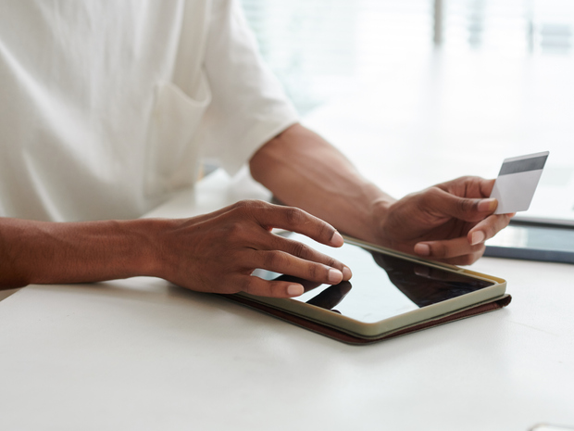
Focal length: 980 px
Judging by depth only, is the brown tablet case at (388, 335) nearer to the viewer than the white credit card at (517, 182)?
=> yes
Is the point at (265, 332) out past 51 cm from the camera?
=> yes
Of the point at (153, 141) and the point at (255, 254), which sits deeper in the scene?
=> point at (153, 141)
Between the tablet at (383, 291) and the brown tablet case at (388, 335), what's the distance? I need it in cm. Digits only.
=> 7.1
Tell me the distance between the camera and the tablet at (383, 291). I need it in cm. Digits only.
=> 87.8
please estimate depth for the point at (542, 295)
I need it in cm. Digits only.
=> 93.4
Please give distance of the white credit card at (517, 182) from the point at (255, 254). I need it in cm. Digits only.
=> 26.3
